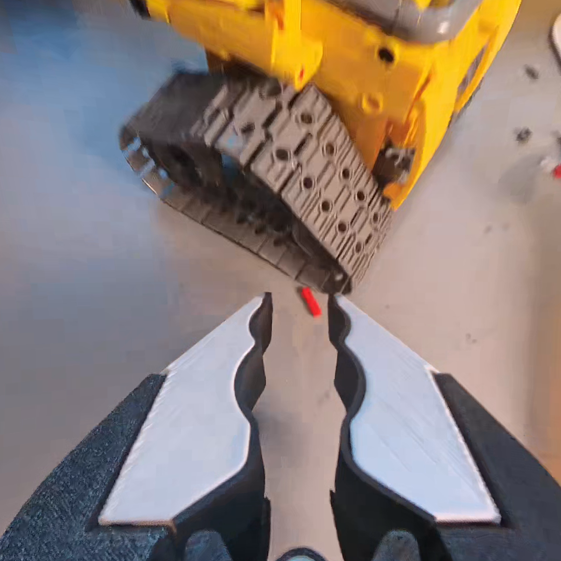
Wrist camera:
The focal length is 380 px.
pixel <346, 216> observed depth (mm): 154
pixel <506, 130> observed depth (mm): 243
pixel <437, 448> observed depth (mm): 69
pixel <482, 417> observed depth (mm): 76
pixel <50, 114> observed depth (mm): 241
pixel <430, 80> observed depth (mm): 119
